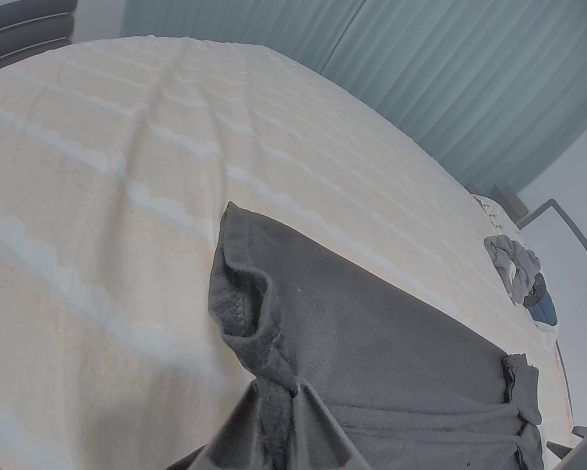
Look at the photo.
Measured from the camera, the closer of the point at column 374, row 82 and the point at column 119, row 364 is the point at column 119, row 364.
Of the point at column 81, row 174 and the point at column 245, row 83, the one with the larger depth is the point at column 245, row 83.
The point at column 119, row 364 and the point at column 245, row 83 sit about 455 mm from each other.
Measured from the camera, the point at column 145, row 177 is 141 mm away.
